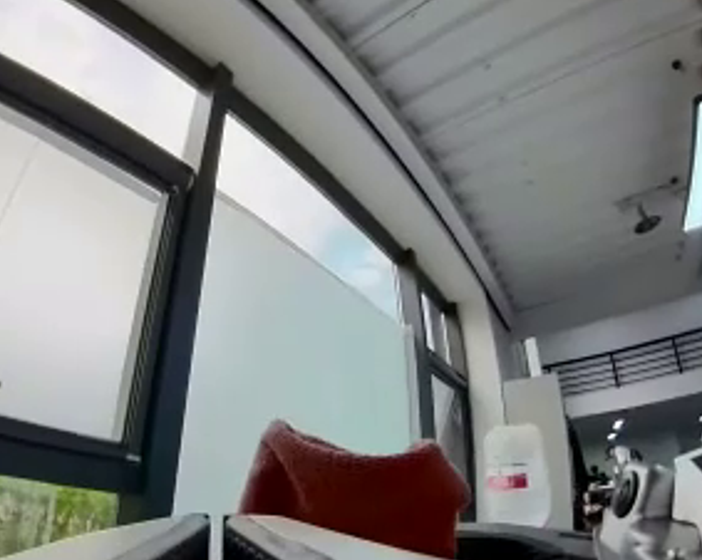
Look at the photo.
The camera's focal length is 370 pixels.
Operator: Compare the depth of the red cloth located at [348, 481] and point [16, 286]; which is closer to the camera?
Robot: The red cloth located at [348, 481] is the nearer one.
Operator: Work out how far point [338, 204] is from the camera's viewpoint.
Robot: Point [338, 204] sits about 214.5 cm away.
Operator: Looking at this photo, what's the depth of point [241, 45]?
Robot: The depth is 143.1 cm.
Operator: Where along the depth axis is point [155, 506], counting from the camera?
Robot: I'd estimate 60.2 cm.
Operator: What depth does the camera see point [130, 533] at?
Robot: Maybe 5.7 cm.
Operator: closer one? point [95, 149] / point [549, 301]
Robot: The closer one is point [95, 149].
